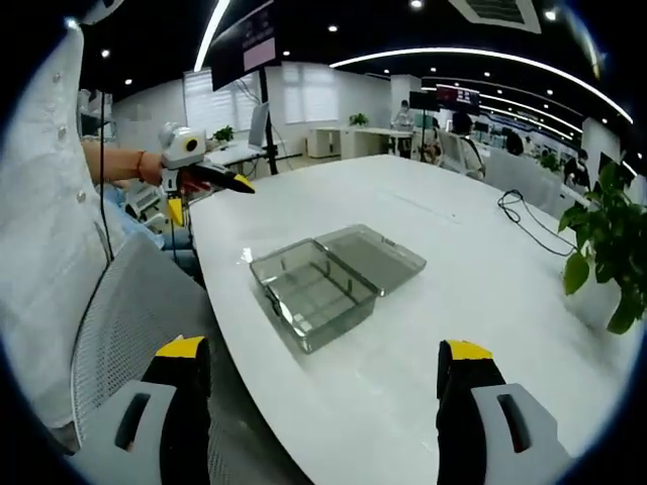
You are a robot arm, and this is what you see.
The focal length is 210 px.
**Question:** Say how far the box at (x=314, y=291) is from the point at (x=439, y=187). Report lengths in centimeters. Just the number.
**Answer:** 67.5

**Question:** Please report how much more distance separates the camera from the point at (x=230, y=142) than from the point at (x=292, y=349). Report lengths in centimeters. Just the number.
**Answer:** 264.1

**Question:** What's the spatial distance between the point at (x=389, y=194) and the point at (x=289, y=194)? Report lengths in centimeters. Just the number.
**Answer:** 32.2

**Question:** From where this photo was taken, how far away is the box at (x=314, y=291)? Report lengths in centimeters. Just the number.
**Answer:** 31.8

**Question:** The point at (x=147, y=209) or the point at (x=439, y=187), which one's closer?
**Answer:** point at (x=439, y=187)

